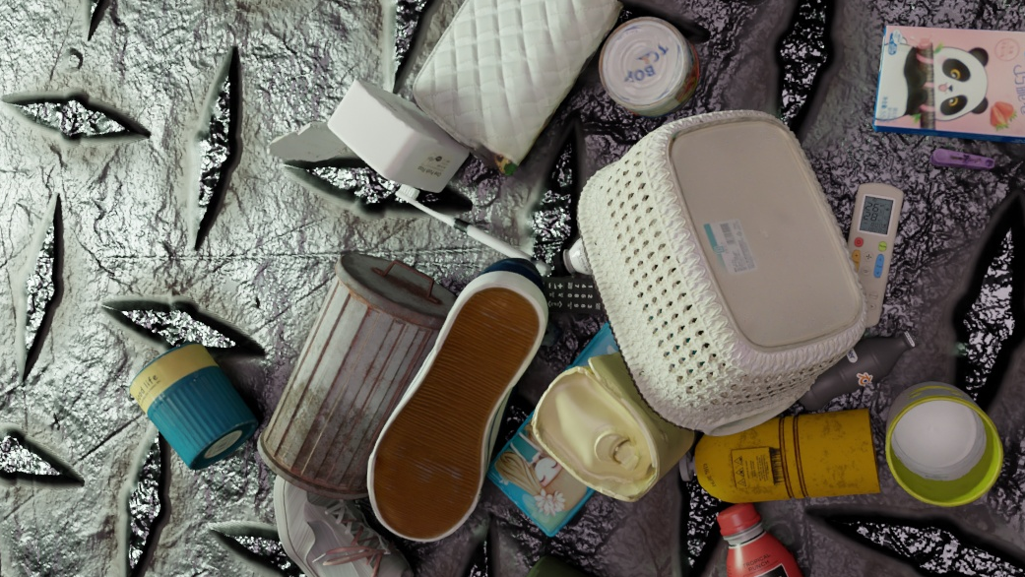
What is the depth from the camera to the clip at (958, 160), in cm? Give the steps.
Edges: (930, 156), (995, 162)
Physical span across the view ≈ 5.4 cm
Span in the image = √((995 - 930)² + (162 - 156)²) = 65 px
Focal length ≈ 900 px
Distance from the camera = focal length × physical span / span in the image = 900 × 5.4 / 65 = 74.8 cm
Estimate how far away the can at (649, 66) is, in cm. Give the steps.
Edges: (598, 66), (700, 67)
Physical span across the view ≈ 9.3 cm
Span in the image = √((700 - 598)² + (67 - 66)²) = 102 px
Distance from the camera = focal length × physical span / span in the image = 900 × 9.3 / 102 = 82.1 cm
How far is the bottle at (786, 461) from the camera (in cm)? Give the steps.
Edges: (694, 467), (874, 450)
Physical span across the view ≈ 15.5 cm
Span in the image = √((874 - 694)² + (467 - 450)²) = 181 px
Distance from the camera = focal length × physical span / span in the image = 900 × 15.5 / 181 = 77.1 cm
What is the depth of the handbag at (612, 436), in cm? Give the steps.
Edges: (555, 378), (656, 482)
Physical span across the view ≈ 12.1 cm
Span in the image = √((656 - 555)² + (482 - 378)²) = 145 px
Distance from the camera = focal length × physical span / span in the image = 900 × 12.1 / 145 = 75.1 cm
